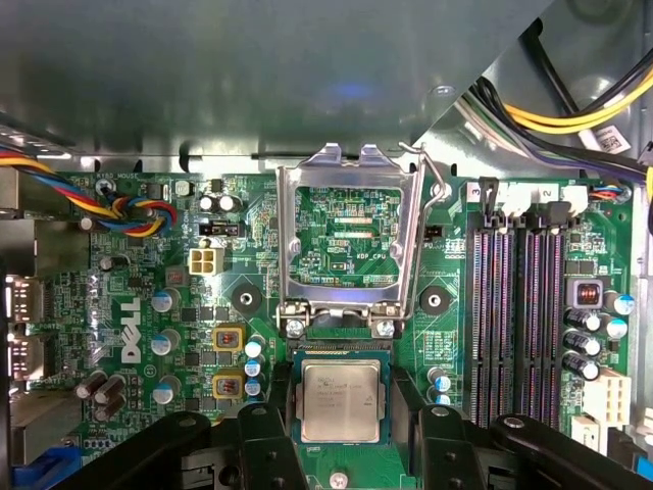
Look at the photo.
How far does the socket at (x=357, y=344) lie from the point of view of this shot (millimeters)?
roughly 159 mm

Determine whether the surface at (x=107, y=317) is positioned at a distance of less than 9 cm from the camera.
no

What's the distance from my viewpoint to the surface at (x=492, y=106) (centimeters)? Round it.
roughly 14 cm

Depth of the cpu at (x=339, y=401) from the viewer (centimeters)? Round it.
roughly 15 cm

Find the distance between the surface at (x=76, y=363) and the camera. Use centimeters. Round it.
roughly 16 cm

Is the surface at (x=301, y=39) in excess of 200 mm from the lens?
no

